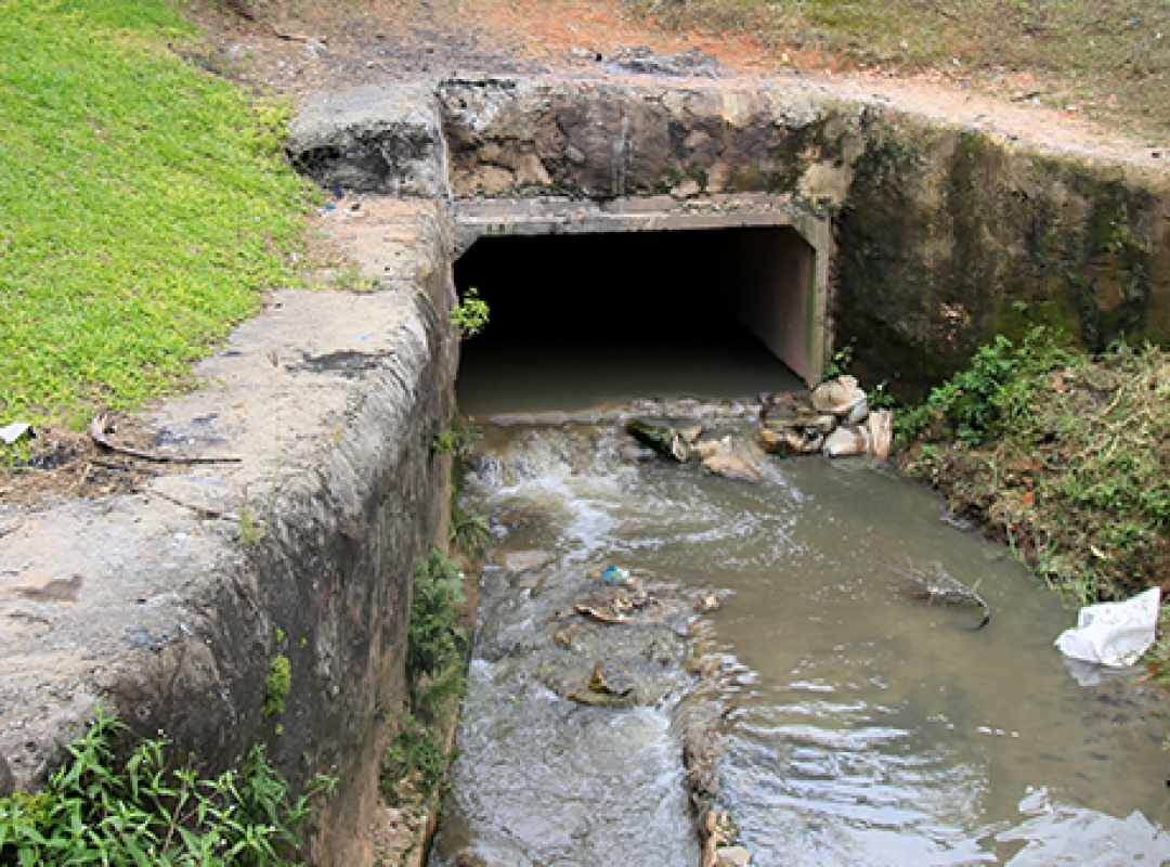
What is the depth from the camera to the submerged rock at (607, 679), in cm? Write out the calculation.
Opposite edges: (589, 675), (633, 688)
True size across the view ≈ 29.8 cm
Size in pixels = sqrt((633 - 589)^2 + (688 - 675)^2) = 46 px
Focal length ≈ 900 px
Distance from the camera = focal length * true size / size in pixels = 900 * 29.8 / 46 = 583.0 cm
